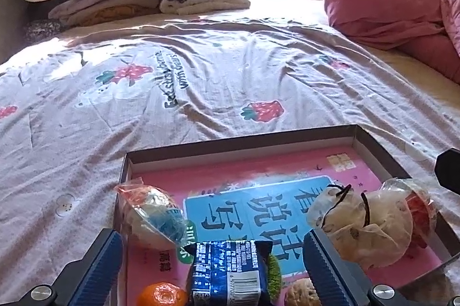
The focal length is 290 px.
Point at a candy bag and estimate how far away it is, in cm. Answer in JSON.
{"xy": [153, 218], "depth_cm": 22.7}
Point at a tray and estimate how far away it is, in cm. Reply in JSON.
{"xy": [211, 177], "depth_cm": 33.4}
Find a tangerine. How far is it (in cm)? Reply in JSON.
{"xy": [161, 301], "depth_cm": 18.1}
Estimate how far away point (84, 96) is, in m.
0.49
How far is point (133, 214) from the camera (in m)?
0.23
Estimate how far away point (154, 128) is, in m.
0.41
